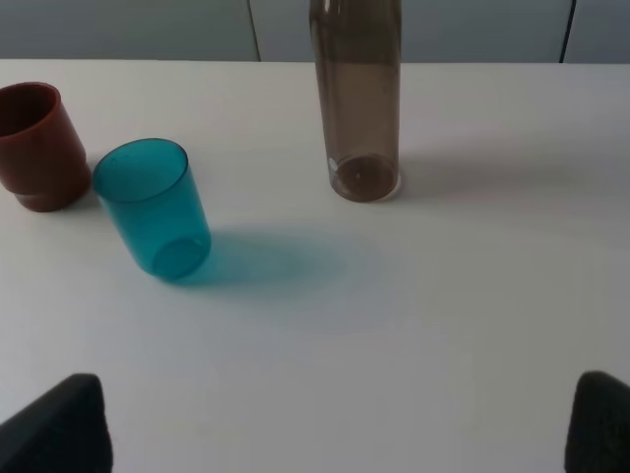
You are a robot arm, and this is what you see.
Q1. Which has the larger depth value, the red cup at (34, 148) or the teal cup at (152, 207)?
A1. red cup

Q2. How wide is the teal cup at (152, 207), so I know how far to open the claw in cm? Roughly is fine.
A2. 6

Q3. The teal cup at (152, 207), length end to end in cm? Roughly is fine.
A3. 11

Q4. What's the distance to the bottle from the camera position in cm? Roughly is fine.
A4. 43

